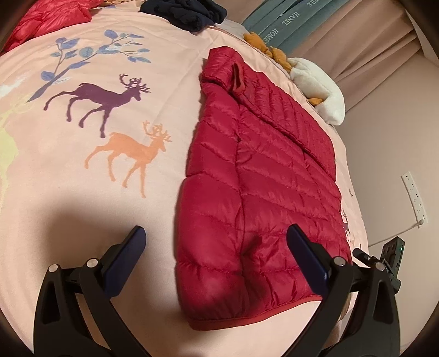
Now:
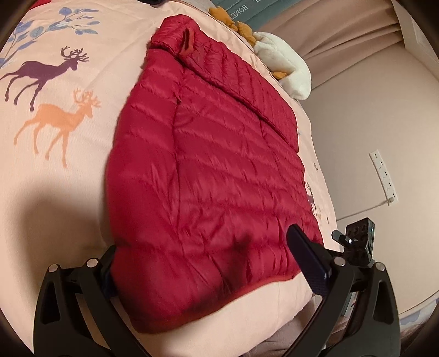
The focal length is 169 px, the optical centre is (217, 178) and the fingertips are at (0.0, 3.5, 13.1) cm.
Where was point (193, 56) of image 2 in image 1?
[245, 93]
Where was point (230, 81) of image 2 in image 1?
[278, 116]
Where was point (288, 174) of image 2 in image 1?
[328, 203]
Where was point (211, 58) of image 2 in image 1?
[259, 94]
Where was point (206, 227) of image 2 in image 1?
[263, 252]
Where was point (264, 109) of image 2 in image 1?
[307, 142]
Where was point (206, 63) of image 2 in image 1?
[256, 99]
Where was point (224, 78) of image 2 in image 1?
[272, 114]
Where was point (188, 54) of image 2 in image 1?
[241, 91]
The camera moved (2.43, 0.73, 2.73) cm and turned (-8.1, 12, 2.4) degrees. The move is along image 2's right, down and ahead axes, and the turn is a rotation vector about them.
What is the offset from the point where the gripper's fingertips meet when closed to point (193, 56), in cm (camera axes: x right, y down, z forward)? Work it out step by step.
Match in image 1: (245, 93)
Lens distortion: too large to triangulate
Estimated depth ≈ 19.8 cm
Right of the camera ≈ -3.5 cm
Down from the camera ≈ -17.7 cm
Offset = (right, down, depth) - fingertips = (-3.5, -17.7, 19.8) - (0.0, 3.5, 13.1) = (-3.5, -21.2, 6.7) cm
Would the fingertips close on that exact spot? no
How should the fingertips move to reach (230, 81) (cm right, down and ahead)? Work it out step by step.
Match in image 1: (278, 116)
Lens distortion: too large to triangulate
Estimated depth ≈ 24.6 cm
Right of the camera ≈ 2.2 cm
Down from the camera ≈ -16.0 cm
Offset = (right, down, depth) - fingertips = (2.2, -16.0, 24.6) - (0.0, 3.5, 13.1) = (2.2, -19.5, 11.5) cm
Would the fingertips close on that exact spot? no
